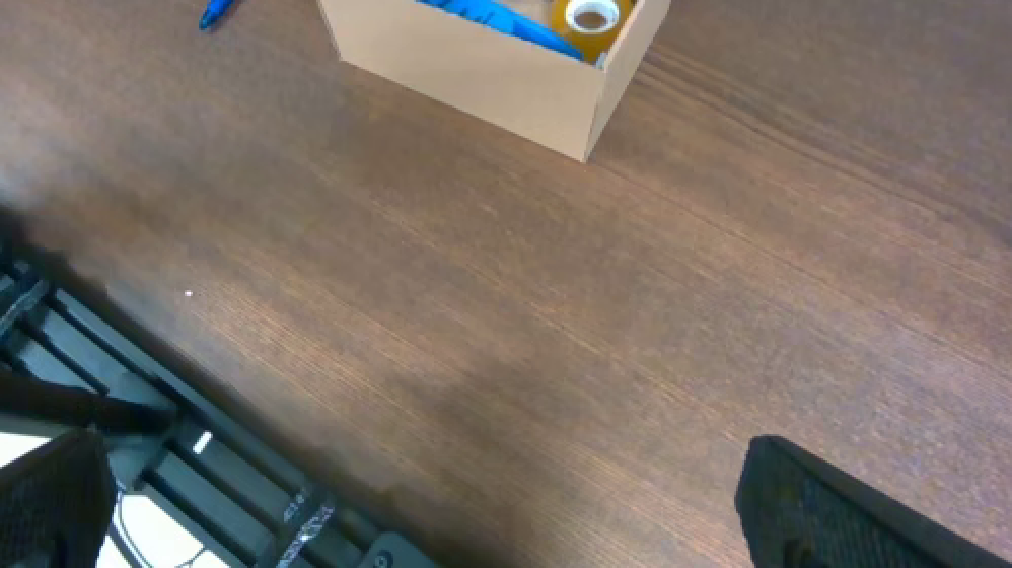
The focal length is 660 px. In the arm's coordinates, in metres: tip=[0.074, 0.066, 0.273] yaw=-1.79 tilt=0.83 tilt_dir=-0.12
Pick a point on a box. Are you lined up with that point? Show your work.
Box: pixel (544, 94)
Spot straight below the gripper: (485, 488)
Gap right in the image ≈ 0.040 m
Gap up in the image ≈ 0.210 m
Image right, in the arm's axes = (cos(yaw), sin(yaw)) = (cos(-1.79), sin(-1.79)) = (-0.217, -0.976)
Image up, in the arm's axes = (-sin(yaw), cos(yaw)) = (0.976, -0.217)
Move = gap right × image right + gap up × image up = 0.040 × (-0.217, -0.976) + 0.210 × (0.976, -0.217) = (0.196, -0.085) m
New position = tip + move = (0.074, 0.066) + (0.196, -0.085) = (0.270, -0.019) m
Length of the move = √(0.196² + (-0.085)²) = 0.214 m
Lined up (within 0.02 m)? 0.214 ≥ 0.02, so no
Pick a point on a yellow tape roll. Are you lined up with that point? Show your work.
Yellow tape roll: pixel (589, 7)
Spot straight below the gripper: (485, 488)
Gap right in the image ≈ 0.079 m
Gap up in the image ≈ 0.309 m
Image right, in the arm's axes = (cos(yaw), sin(yaw)) = (cos(-1.79), sin(-1.79)) = (-0.217, -0.976)
Image up, in the arm's axes = (-sin(yaw), cos(yaw)) = (0.976, -0.217)
Move = gap right × image right + gap up × image up = 0.079 × (-0.217, -0.976) + 0.309 × (0.976, -0.217) = (0.284, -0.144) m
New position = tip + move = (0.074, 0.066) + (0.284, -0.144) = (0.358, -0.078) m
Length of the move = √(0.284² + (-0.144)²) = 0.318 m
Lined up (within 0.02 m)? 0.318 ≥ 0.02, so no
